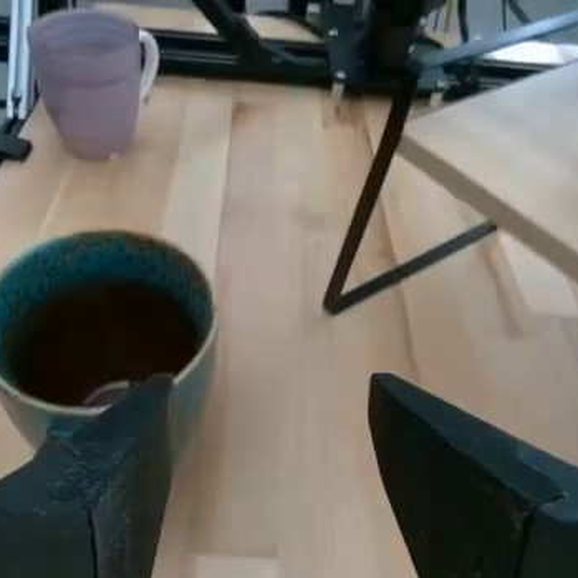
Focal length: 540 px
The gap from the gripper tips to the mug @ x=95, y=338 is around 201 millimeters.
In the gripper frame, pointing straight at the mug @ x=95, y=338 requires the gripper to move down.
